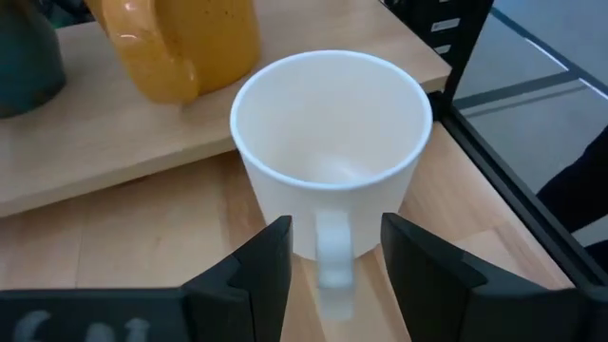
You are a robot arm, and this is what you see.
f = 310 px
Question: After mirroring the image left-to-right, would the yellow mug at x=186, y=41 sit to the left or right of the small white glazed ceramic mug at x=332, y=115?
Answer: right

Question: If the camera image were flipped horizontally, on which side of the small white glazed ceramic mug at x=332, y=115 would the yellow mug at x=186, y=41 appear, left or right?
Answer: right

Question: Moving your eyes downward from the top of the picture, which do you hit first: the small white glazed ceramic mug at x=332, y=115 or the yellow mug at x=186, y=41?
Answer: the yellow mug

